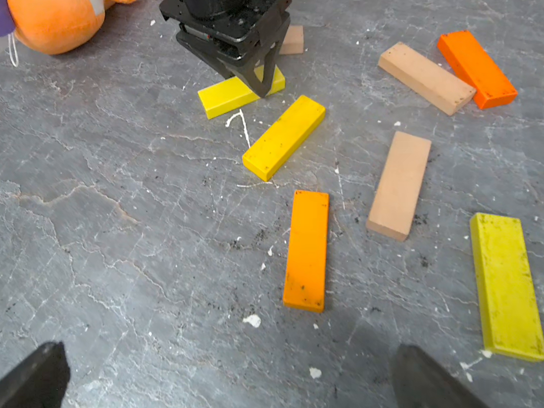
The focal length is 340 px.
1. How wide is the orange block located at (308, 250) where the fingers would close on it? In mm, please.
28 millimeters
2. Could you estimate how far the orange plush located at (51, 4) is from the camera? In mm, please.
379 millimeters
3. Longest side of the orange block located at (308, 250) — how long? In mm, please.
87 millimeters
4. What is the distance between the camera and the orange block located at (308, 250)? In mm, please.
259 millimeters
